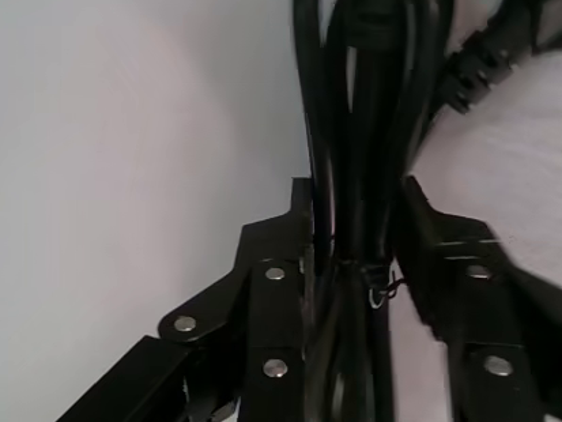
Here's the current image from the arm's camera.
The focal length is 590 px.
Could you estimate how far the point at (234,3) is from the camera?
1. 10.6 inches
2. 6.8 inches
2
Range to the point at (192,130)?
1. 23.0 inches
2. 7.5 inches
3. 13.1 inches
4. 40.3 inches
2
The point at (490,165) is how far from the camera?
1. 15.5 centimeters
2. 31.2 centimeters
1
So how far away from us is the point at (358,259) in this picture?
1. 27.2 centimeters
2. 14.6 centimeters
2
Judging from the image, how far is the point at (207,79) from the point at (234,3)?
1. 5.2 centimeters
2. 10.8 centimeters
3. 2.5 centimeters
3
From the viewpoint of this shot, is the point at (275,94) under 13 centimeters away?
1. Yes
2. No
2
